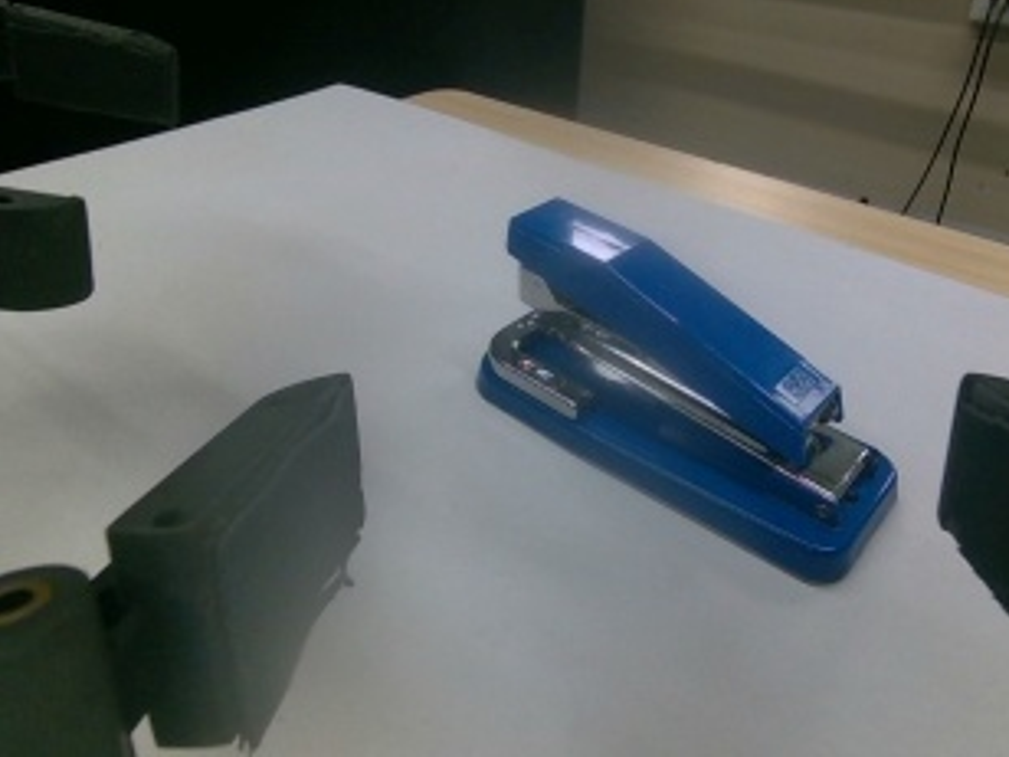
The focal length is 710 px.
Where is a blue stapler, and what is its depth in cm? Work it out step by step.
Location: (637, 368)
Edge pixels: (523, 295), (888, 502)
Apparent size = √((888 − 523)² + (502 − 295)²) = 420 px
Actual size ≈ 12.7 cm
Distance from the camera = focal length × actual size / apparent size = 710 × 12.7 / 420 = 21.5 cm
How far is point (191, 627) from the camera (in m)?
0.063
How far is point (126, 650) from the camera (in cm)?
6.2
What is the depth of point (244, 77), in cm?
80.2
